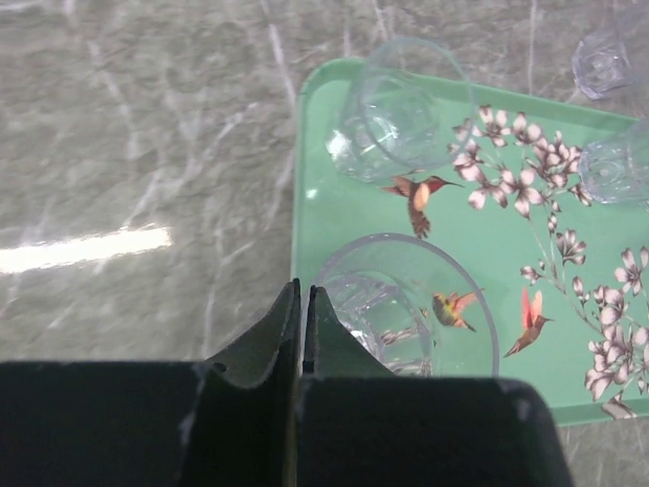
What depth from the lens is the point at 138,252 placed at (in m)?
0.285

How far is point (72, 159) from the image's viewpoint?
275mm

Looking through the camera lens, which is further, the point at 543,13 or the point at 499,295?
the point at 543,13

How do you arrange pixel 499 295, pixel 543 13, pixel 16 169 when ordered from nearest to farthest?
pixel 16 169 → pixel 499 295 → pixel 543 13

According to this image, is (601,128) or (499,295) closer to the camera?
(499,295)

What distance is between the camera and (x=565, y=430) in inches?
15.76

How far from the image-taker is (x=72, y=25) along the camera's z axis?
0.278 m

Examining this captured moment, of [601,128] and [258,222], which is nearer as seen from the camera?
[258,222]

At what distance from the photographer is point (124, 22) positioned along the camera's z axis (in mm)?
289

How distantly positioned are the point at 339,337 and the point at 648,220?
1.635ft

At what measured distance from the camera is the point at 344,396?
3.2 cm

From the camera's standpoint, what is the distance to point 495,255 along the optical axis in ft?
1.230

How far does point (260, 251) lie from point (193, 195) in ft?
0.210

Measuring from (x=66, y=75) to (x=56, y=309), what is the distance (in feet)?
0.517

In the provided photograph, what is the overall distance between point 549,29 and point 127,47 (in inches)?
15.69

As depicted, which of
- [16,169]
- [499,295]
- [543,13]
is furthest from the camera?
[543,13]

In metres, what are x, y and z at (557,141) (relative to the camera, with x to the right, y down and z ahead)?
(0.233, -0.101, 0.406)

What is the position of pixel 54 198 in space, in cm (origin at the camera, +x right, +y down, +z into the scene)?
(-18.0, -3.0, 27.1)

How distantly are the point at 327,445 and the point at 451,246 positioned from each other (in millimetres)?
350

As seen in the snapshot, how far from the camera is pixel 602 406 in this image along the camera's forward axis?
0.408 meters

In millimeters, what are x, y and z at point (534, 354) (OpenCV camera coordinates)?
(200, 106, 385)

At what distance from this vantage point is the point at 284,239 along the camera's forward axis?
1.047ft

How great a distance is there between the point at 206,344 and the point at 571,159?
1.272ft
